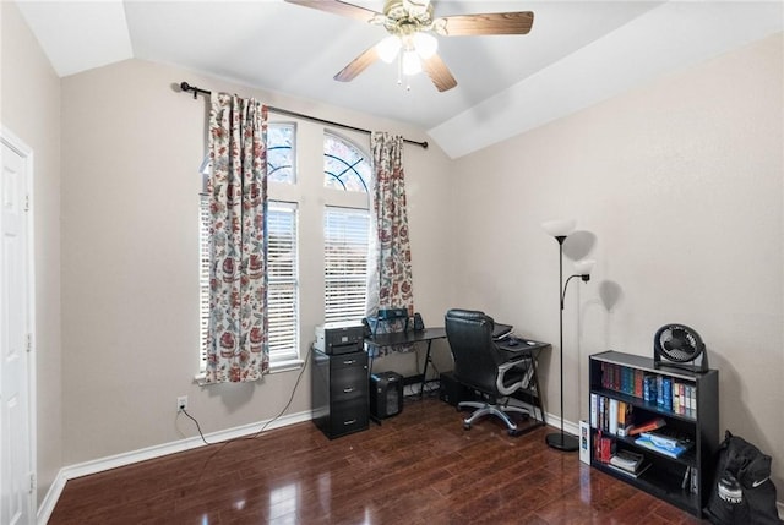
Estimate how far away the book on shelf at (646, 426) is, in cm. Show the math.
Opposite edges: (626, 433), (665, 421)
Real size ≈ 28.7 cm
Apparent size = √((665 - 626)² + (433 - 421)²) = 41 px
Focal length ≈ 360 px
Distance from the camera = focal length · real size / apparent size = 360 · 28.7 / 41 = 252.0 cm
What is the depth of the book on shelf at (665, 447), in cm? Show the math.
Opposite edges: (637, 437), (685, 452)
Real size ≈ 32.7 cm
Apparent size = √((685 - 637)² + (452 - 437)²) = 50 px
Distance from the camera = focal length · real size / apparent size = 360 · 32.7 / 50 = 235.4 cm
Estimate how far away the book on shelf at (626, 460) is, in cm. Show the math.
Opposite edges: (612, 455), (641, 466)
Real size ≈ 21.8 cm
Apparent size = √((641 - 612)² + (466 - 455)²) = 31 px
Distance from the camera = focal length · real size / apparent size = 360 · 21.8 / 31 = 253.2 cm
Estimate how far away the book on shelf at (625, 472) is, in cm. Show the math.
Opposite edges: (606, 464), (650, 466)
Real size ≈ 30.5 cm
Apparent size = √((650 - 606)² + (466 - 464)²) = 44 px
Distance from the camera = focal length · real size / apparent size = 360 · 30.5 / 44 = 249.5 cm
